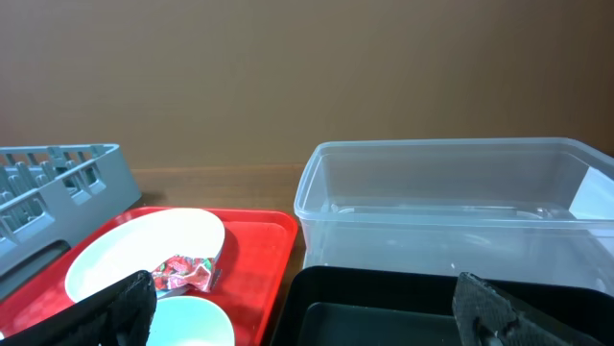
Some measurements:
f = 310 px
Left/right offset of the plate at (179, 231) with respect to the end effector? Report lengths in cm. It comes to 17.9 centimeters to the left.
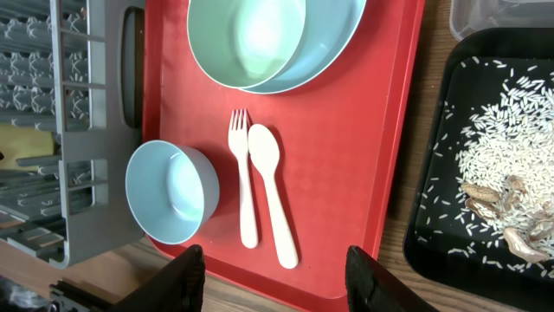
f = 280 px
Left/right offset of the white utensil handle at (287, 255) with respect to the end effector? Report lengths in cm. It comes to 1.4 centimeters to the right.
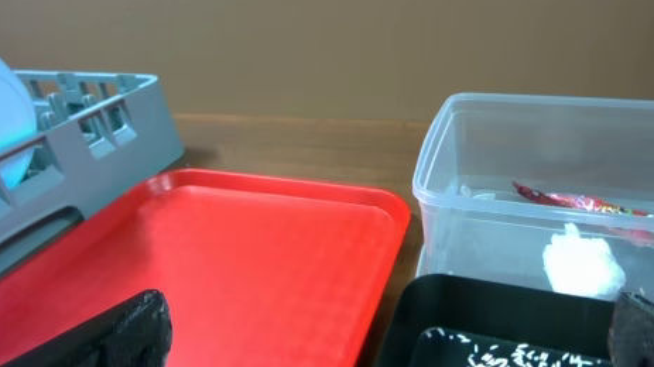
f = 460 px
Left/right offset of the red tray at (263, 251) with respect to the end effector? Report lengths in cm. It comes to 11.1 centimeters to the left.
